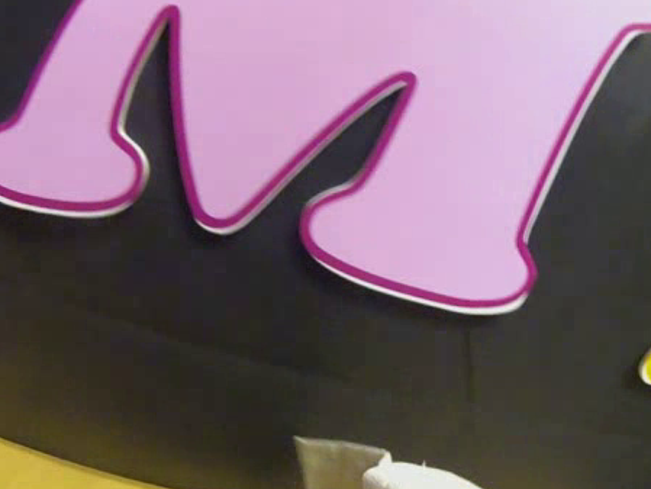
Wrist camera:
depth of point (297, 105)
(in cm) From the lens, point (297, 105) is about 22.4cm away.
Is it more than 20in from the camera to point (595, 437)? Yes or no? no
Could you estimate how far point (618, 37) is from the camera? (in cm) From the viewpoint of this photo, point (618, 37) is 21.0cm away.
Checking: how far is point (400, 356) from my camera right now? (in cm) Point (400, 356) sits 28.1cm from the camera.
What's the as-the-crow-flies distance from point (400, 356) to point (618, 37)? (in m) Point (618, 37) lies at a distance from point (400, 356) of about 0.266m.
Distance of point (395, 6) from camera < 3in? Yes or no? no
